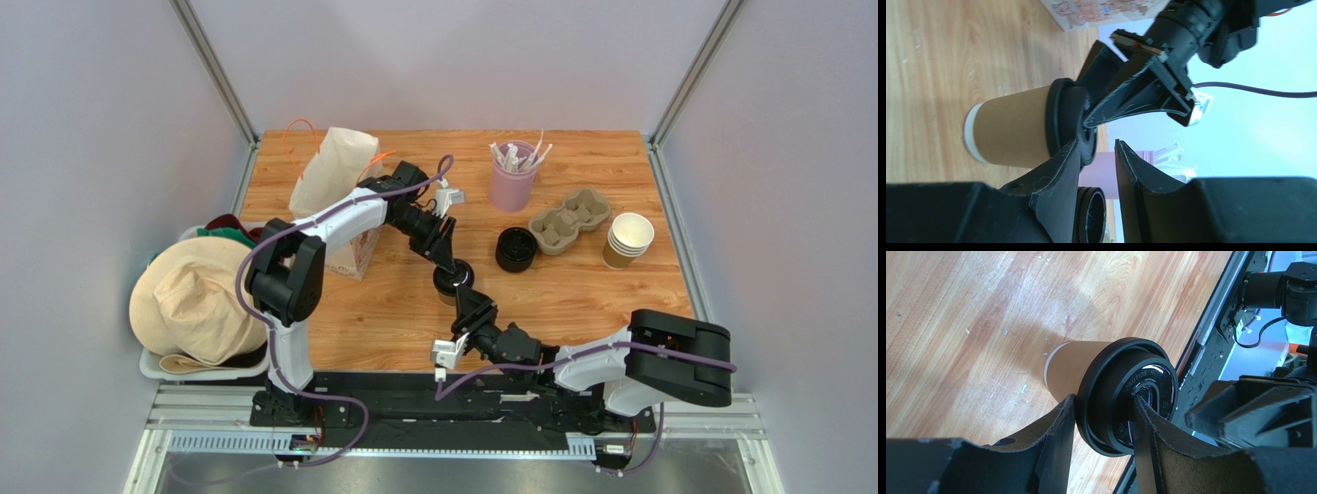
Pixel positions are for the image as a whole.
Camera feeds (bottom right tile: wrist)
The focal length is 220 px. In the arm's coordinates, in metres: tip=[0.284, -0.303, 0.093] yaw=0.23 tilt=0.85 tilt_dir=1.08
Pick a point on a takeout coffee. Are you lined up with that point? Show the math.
Takeout coffee: pixel (1074, 368)
Spot straight below the gripper: (1103, 402)
Error right in the image ≈ -0.011 m
Error up in the image ≈ 0.021 m
Image right, in the arm's axes = (cos(yaw), sin(yaw)) = (cos(0.23), sin(0.23)) = (0.974, 0.228)
Image up, in the arm's axes = (-sin(yaw), cos(yaw)) = (-0.228, 0.974)
Move = error right × image right + error up × image up = -0.011 × (0.974, 0.228) + 0.021 × (-0.228, 0.974) = (-0.016, 0.018) m
Goal = tip + move = (0.284, -0.303) + (-0.016, 0.018) = (0.268, -0.285) m
Distance to move = √((-0.016)² + 0.018²) = 0.024 m
Lined up (within 0.02 m)? 0.024 ≥ 0.02, so no
